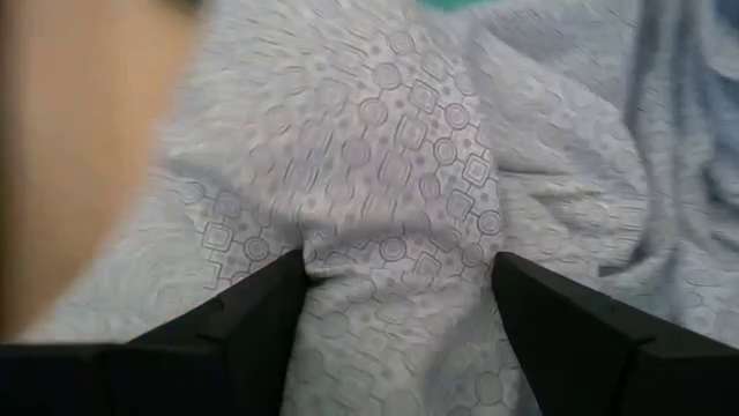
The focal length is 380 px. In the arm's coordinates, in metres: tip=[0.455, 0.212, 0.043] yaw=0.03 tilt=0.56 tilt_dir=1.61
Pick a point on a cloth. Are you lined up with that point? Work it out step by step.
Cloth: pixel (398, 247)
Where the gripper would land: (405, 273)
Gap right in the picture ≈ -0.003 m
Gap up in the picture ≈ 0.006 m
Picture right, in the arm's axes = (cos(yaw), sin(yaw)) = (cos(0.03), sin(0.03)) = (1.000, 0.030)
Picture up, in the arm's axes = (-sin(yaw), cos(yaw)) = (-0.030, 1.000)
Move = gap right × picture right + gap up × picture up = -0.003 × (1.000, 0.030) + 0.006 × (-0.030, 1.000) = (-0.003, 0.006) m
Goal = tip + move = (0.455, 0.212) + (-0.003, 0.006) = (0.452, 0.218) m
Length of the move = √((-0.003)² + 0.006²) = 0.007 m
Lined up (within 0.02 m)? 0.007 < 0.02, so yes
